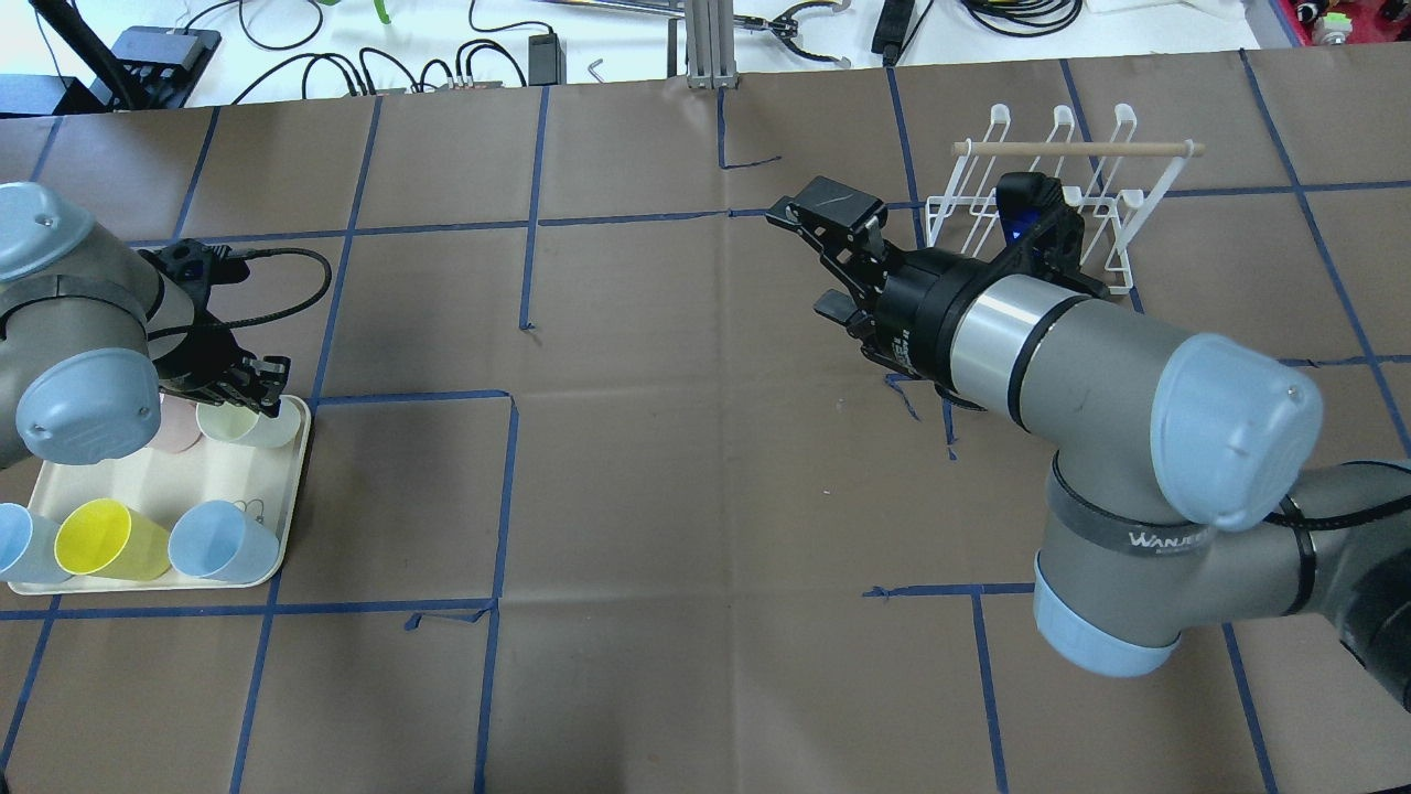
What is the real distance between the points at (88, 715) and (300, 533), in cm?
25.5
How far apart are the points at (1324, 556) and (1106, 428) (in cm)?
14.3
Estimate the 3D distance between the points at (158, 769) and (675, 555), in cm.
53.9
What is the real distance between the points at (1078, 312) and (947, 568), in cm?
47.0
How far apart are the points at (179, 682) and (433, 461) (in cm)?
32.4
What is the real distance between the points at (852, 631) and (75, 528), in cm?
79.3
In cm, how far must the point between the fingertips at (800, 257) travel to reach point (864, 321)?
8.6
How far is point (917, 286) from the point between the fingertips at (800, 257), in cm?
14.3
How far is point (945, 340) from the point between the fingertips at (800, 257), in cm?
17.0
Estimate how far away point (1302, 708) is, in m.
0.718
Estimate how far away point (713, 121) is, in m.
1.042
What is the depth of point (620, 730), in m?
0.740
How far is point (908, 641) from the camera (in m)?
0.761
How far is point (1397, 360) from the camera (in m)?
0.861
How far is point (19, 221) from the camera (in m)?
0.510
